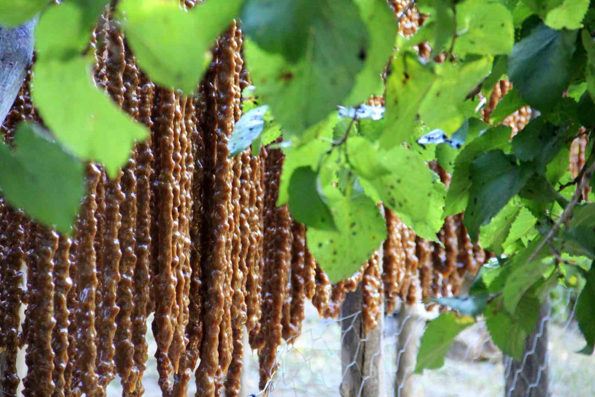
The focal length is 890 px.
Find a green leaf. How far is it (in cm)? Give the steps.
Location: (84, 114)
Edge pixels: (35, 62), (126, 159)
Span in the image = √((126 − 35)² + (159 − 62)²) = 133 px
True span ≈ 8.5 cm
Depth = focal length × true span ÷ span in the image = 890 × 8.5 ÷ 133 = 56.9 cm
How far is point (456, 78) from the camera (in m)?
0.685
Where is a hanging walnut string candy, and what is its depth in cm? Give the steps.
Location: (142, 243)
Edge pixels: (133, 390), (147, 80)
Span in the image = √((147 − 133)² + (390 − 80)²) = 310 px
True span ≈ 54.4 cm
Depth = focal length × true span ÷ span in the image = 890 × 54.4 ÷ 310 = 156.2 cm
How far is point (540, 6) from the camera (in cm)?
84.7
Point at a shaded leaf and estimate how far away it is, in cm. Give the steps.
Location: (542, 65)
Edge pixels: (531, 105), (553, 29)
Span in the image = √((553 − 531)² + (105 − 29)²) = 79 px
True span ≈ 7.6 cm
Depth = focal length × true span ÷ span in the image = 890 × 7.6 ÷ 79 = 85.6 cm
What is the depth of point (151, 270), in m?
1.625
